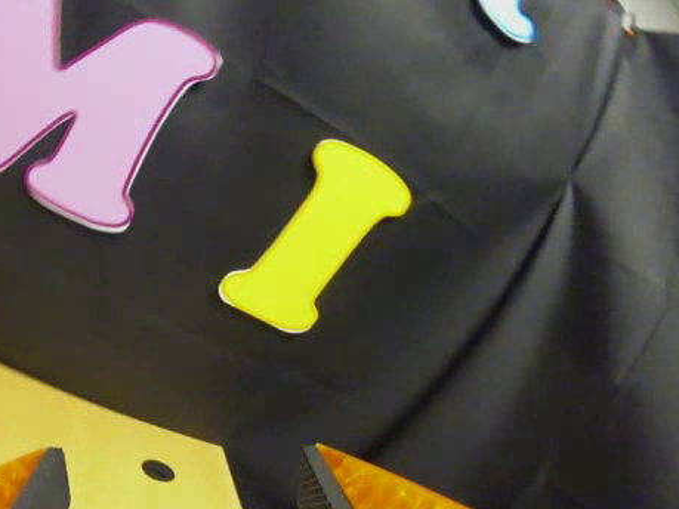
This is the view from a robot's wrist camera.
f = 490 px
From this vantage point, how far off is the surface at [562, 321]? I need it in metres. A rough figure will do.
Maybe 0.81 m.

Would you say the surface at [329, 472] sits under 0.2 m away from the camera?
Yes.

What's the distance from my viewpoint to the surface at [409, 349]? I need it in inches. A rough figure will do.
I'd say 33 in.

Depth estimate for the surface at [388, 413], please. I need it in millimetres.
Depth: 859 mm.

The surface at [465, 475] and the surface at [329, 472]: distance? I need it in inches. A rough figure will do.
Just about 30 in.

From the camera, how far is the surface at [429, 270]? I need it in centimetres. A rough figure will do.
The camera is 78 cm from the surface at [429, 270].

